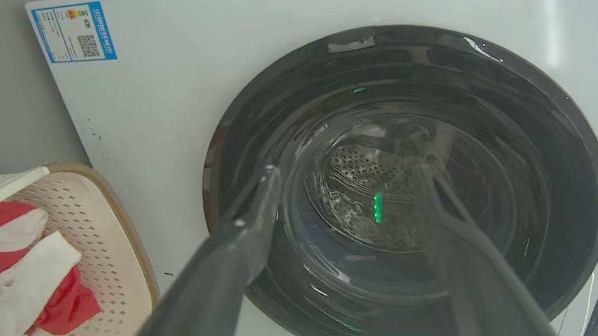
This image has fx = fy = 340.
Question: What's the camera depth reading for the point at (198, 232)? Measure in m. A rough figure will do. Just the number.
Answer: 0.58

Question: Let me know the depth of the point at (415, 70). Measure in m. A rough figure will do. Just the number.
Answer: 0.33

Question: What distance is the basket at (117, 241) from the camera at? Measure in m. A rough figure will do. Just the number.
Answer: 0.48

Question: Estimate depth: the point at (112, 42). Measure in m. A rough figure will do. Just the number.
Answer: 0.46

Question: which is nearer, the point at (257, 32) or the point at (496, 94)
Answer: point at (496, 94)

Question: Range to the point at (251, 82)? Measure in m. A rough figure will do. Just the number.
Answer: 0.38

